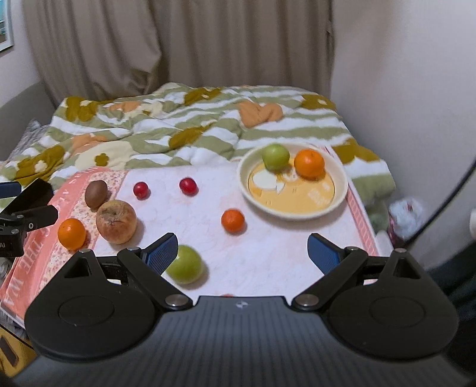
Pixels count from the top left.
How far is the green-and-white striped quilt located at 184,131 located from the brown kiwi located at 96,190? 0.560 metres
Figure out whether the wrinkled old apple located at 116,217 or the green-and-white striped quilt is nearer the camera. the wrinkled old apple
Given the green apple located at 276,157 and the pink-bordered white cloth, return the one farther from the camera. the green apple
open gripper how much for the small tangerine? 0.035 metres
